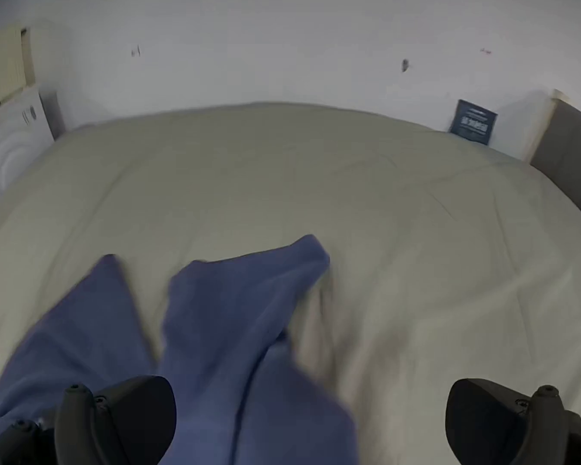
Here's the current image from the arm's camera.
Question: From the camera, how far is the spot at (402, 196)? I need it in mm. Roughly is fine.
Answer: 341mm.

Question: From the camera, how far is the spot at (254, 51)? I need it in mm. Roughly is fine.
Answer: 676mm.

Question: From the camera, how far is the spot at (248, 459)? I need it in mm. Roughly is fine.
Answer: 118mm.

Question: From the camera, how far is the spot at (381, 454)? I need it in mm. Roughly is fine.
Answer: 120mm.

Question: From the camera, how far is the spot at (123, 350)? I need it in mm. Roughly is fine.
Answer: 173mm.

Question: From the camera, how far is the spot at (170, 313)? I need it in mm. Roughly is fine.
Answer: 200mm.

